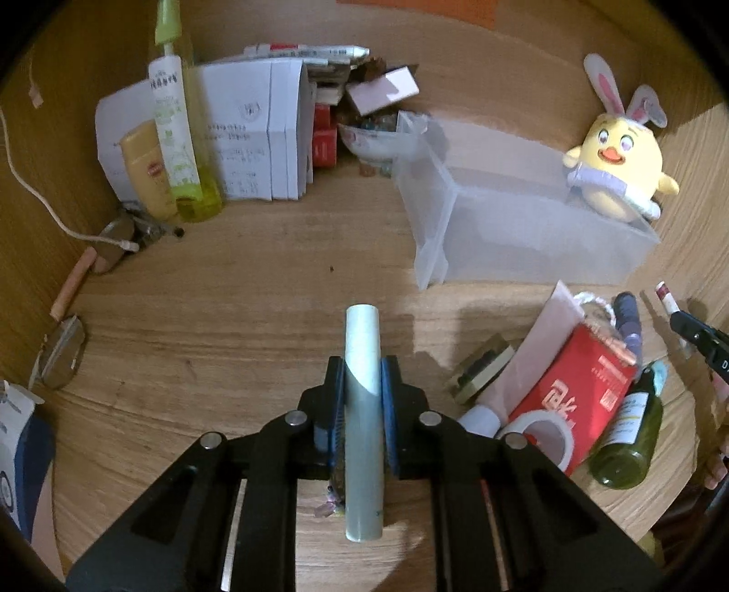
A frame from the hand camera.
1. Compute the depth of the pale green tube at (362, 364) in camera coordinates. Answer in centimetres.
11
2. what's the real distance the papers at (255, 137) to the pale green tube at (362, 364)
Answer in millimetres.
205
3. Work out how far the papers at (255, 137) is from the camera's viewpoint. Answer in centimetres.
20
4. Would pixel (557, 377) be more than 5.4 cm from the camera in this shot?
Yep.
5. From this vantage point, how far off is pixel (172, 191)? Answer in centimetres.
20
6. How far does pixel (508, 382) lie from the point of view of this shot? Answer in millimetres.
121
